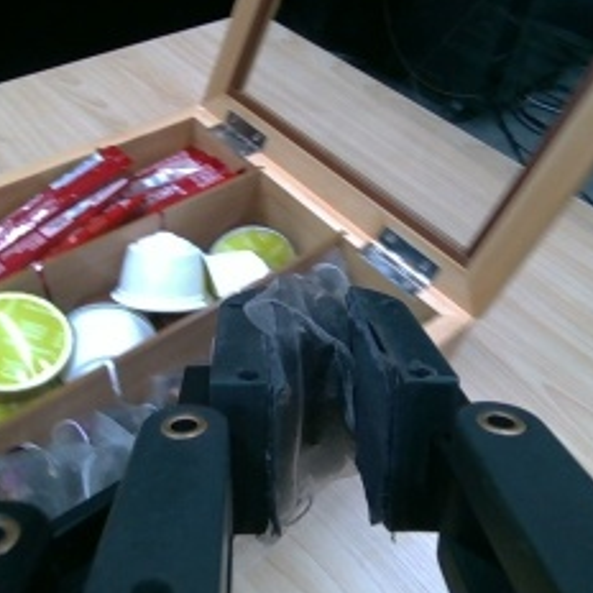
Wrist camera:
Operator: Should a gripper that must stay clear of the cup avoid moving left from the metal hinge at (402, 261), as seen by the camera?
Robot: yes
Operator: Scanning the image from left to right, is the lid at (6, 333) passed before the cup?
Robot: yes
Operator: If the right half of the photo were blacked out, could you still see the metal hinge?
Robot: no
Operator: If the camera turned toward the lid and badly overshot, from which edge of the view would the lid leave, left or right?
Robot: right
